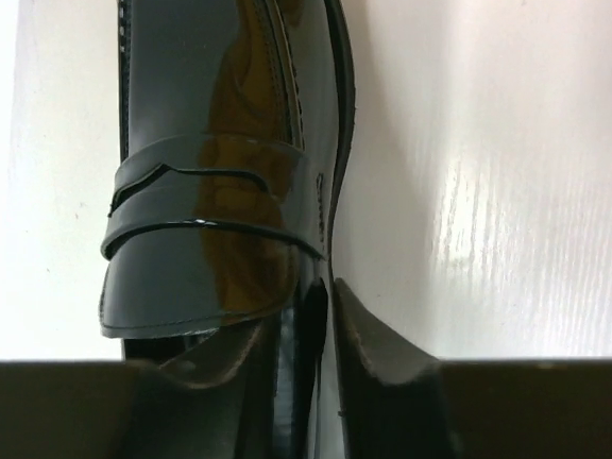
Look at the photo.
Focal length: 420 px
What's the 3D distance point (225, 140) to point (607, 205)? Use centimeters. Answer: 15.5 centimeters
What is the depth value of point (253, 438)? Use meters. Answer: 0.085 meters
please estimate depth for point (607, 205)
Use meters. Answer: 0.166 meters
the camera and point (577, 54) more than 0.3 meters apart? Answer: No
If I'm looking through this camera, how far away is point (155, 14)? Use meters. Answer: 0.134 meters
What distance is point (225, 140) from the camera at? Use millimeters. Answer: 116 millimeters
